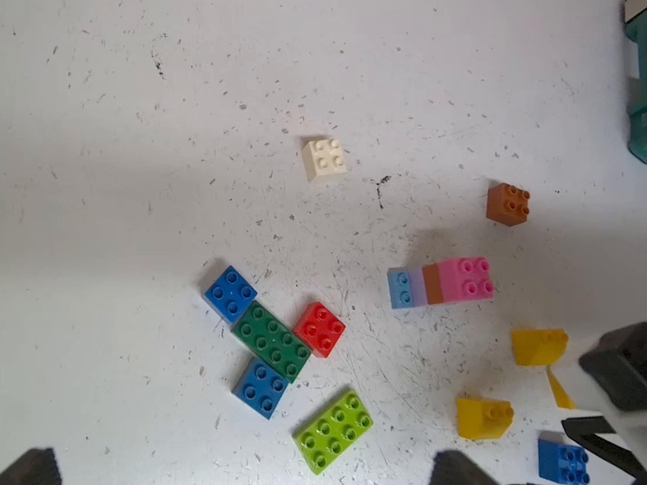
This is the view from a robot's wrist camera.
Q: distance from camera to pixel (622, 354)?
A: approximately 9.5 in
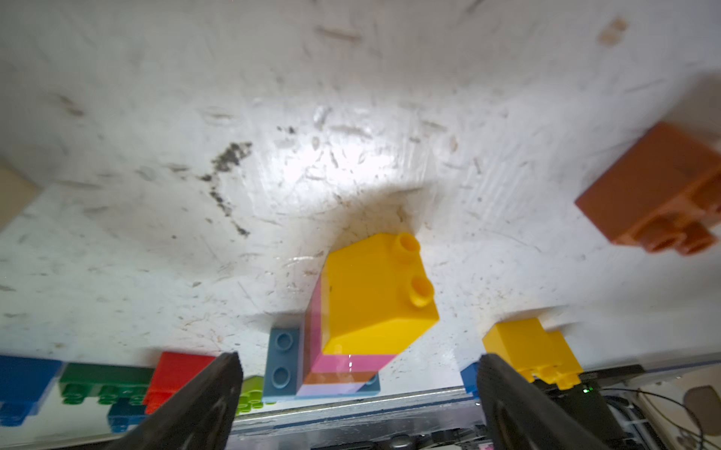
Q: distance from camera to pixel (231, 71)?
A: approximately 2.1 in
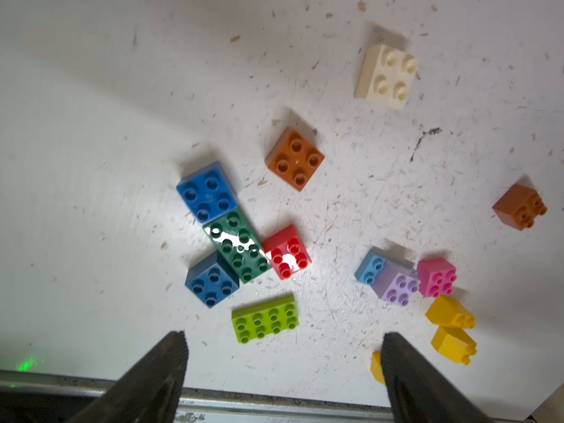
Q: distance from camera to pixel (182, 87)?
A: approximately 6.1 in
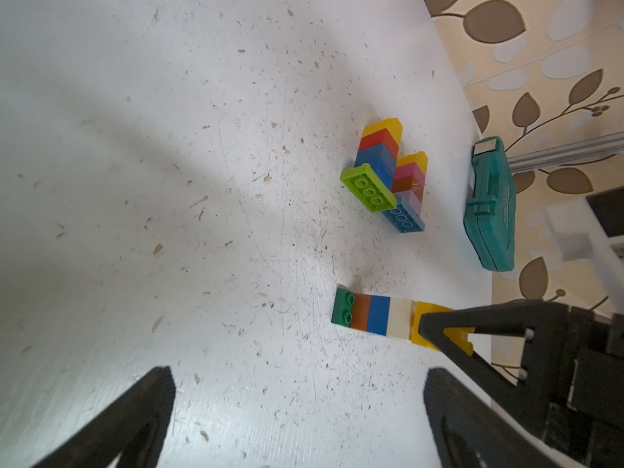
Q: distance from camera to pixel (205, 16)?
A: approximately 6.9 in
